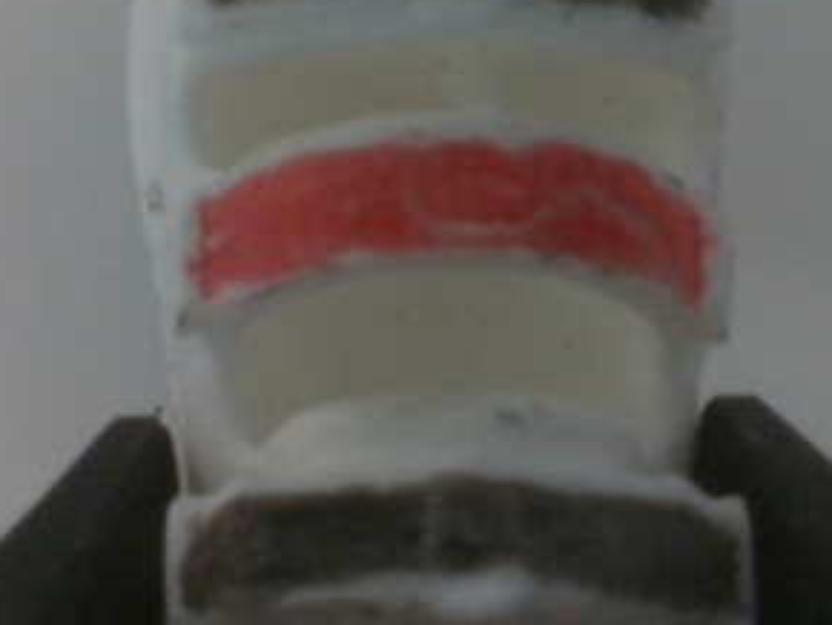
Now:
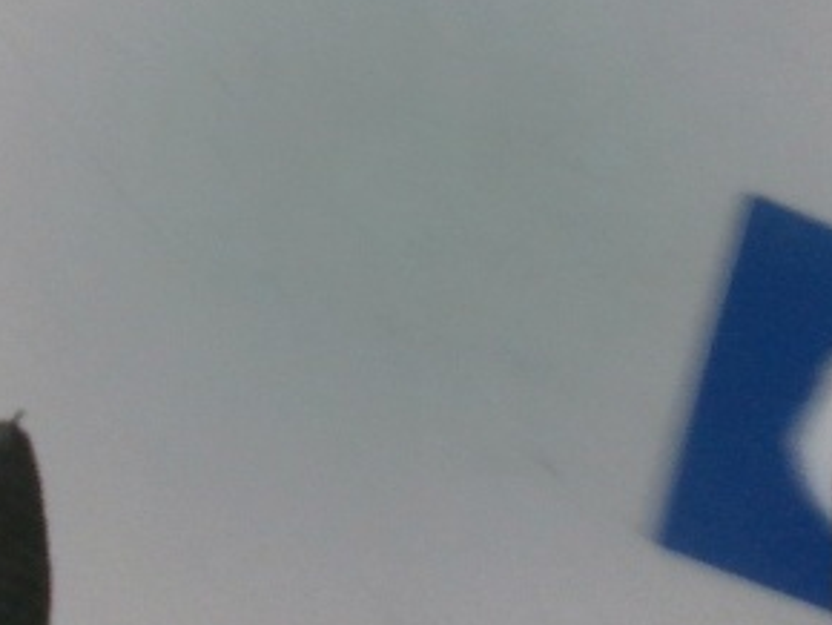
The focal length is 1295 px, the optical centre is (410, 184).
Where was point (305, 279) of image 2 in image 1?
out of view
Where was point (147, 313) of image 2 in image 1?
out of view
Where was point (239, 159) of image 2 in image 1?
out of view
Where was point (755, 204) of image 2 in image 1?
out of view
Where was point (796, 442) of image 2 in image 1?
out of view
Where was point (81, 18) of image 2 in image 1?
out of view
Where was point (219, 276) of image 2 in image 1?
out of view
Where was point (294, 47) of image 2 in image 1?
out of view
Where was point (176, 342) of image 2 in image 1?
out of view
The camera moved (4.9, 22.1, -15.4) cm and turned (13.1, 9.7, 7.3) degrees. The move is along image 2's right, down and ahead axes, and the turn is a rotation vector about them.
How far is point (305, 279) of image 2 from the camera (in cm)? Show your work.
Match in image 1: out of view, so can't triangulate
Estimated depth: about 34.6 cm
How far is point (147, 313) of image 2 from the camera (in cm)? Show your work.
Match in image 1: out of view, so can't triangulate
Estimated depth: about 33.8 cm
